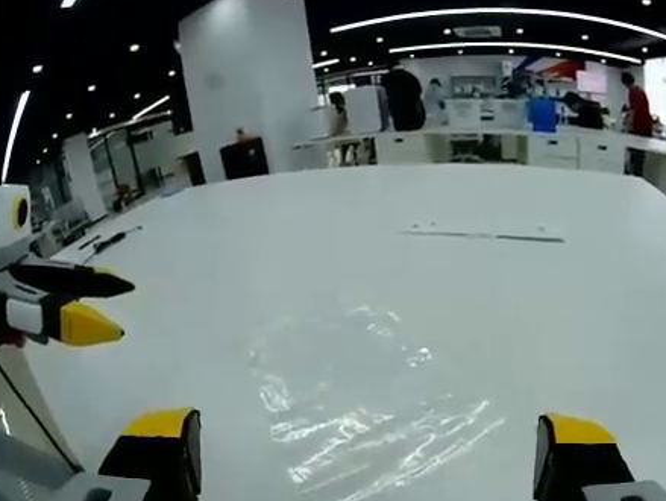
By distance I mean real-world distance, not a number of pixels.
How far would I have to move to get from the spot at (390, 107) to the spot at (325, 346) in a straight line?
8.2 feet

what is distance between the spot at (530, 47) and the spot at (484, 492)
23.7 feet

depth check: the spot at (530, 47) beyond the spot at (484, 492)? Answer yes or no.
Yes

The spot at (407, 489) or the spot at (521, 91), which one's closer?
The spot at (407, 489)

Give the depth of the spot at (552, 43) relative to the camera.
13.7 feet

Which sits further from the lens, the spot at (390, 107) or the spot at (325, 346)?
The spot at (390, 107)

